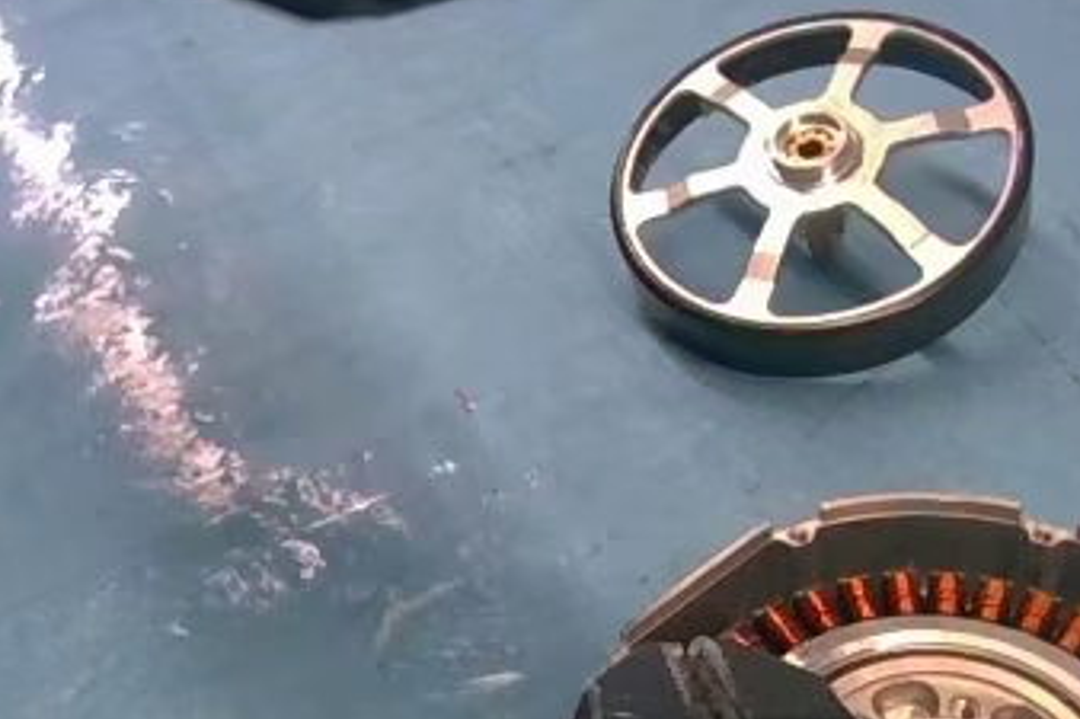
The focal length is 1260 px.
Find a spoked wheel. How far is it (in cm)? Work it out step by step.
Position in the image: (806, 164)
Edges: (615, 194), (1027, 194)
Size in the image = 1027 - 615 = 412 px
True size ~ 7.9 cm
Distance = focal length * true size / size in the image = 1260 * 7.9 / 412 = 24.2 cm
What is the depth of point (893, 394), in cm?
23.3
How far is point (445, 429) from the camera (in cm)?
24.9
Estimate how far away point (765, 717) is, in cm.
8.1
